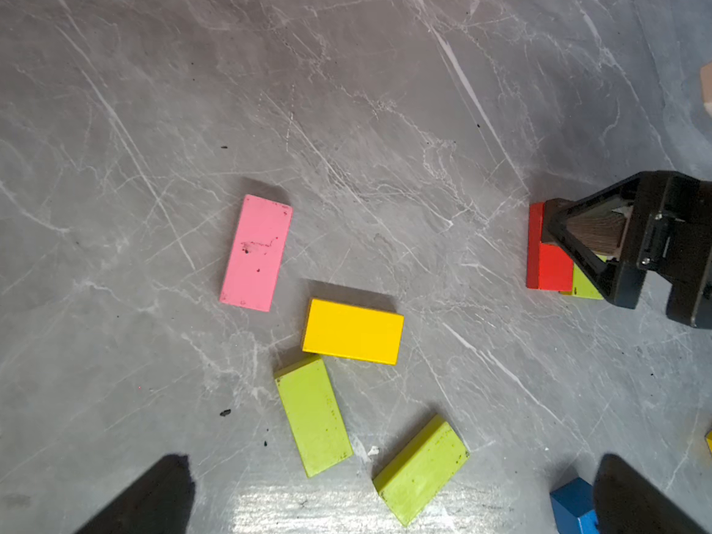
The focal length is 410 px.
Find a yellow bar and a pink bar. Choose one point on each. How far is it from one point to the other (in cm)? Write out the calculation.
Yellow bar: at (347, 331), depth ≈ 25.5 cm
Pink bar: at (266, 219), depth ≈ 24.2 cm
Offset across the image ≈ 7.9 cm
Depth offset = 25.5 - 24.2 = 1.3 cm
Total distance = √(offset across the image² + depth offset²) = √(7.9² + 1.3²) = 8.0 cm
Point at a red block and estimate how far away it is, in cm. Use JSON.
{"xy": [550, 267], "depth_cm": 30.1}
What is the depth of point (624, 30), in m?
0.349
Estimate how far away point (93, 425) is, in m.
0.227
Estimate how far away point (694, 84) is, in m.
0.372
